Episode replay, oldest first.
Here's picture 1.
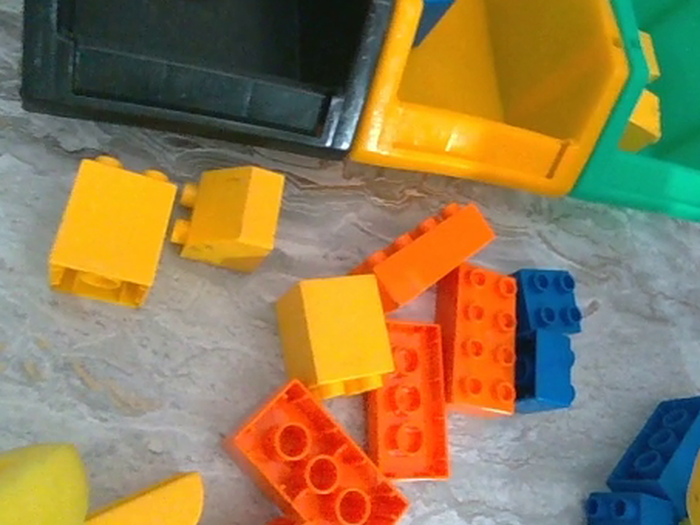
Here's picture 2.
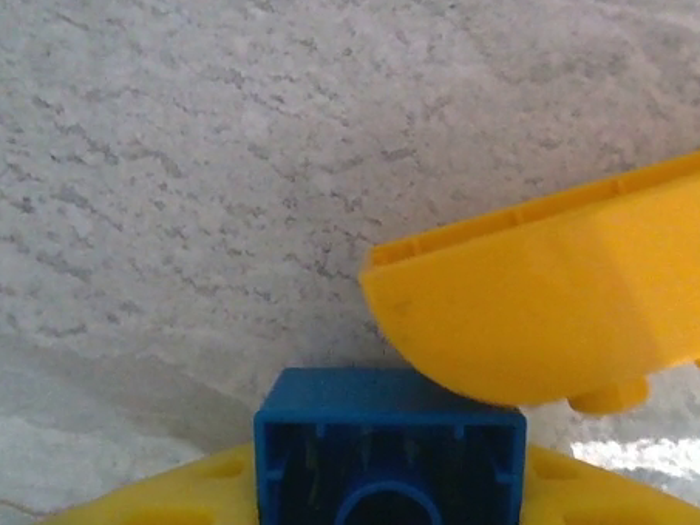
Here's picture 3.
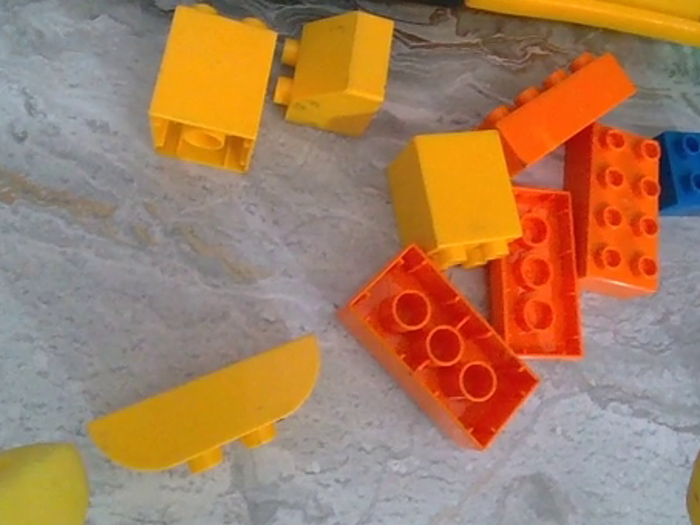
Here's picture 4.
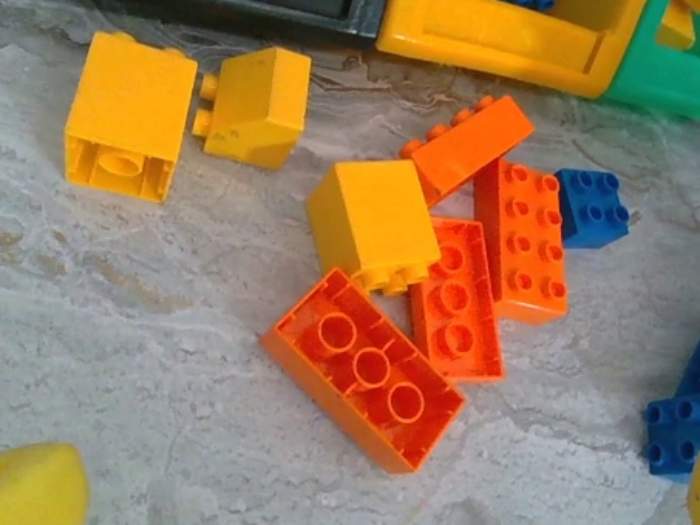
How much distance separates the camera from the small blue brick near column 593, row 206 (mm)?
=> Around 261 mm
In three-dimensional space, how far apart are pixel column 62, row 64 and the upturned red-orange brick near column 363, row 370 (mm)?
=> Around 149 mm
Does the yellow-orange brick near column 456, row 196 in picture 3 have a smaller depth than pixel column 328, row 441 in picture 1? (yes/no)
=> Yes
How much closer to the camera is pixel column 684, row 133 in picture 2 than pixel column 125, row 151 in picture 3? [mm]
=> 115 mm
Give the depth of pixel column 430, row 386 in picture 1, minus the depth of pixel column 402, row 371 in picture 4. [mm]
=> 49 mm
